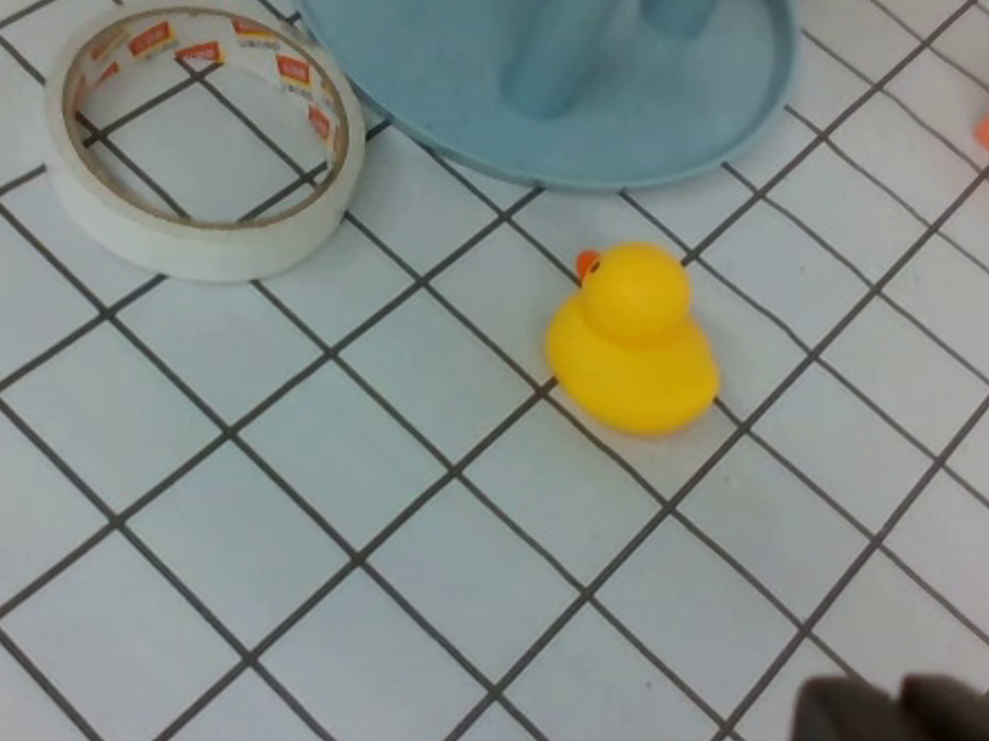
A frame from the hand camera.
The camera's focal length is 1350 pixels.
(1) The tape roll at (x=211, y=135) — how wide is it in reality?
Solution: Roughly 90 millimeters.
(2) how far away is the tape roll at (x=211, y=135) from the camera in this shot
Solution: Roughly 401 millimeters.
